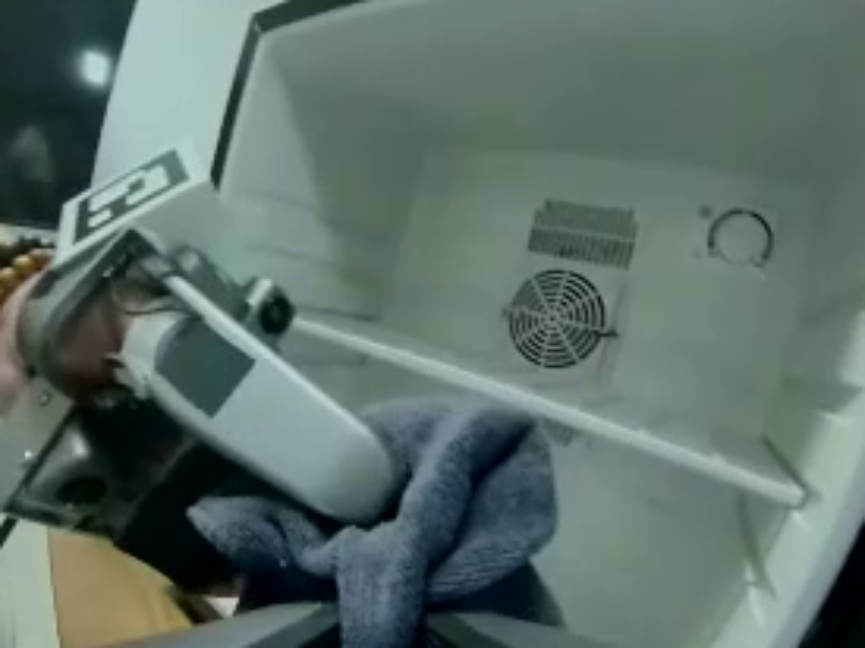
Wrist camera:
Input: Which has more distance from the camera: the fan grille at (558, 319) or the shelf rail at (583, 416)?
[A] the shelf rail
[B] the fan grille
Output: [B] the fan grille
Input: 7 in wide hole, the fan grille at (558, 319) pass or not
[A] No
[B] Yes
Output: [B] Yes
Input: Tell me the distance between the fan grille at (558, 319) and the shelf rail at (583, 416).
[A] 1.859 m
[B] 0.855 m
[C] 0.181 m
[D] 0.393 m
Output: [C] 0.181 m
